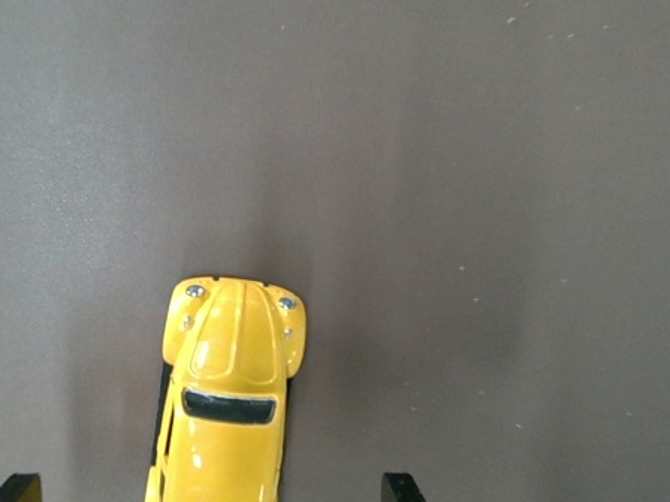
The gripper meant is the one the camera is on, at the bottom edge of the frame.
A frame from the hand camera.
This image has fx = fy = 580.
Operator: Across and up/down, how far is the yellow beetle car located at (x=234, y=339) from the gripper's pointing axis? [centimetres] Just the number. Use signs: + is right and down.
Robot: [0.5, -3.8]
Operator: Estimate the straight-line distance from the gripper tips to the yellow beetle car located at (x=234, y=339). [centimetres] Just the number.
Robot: 4.4
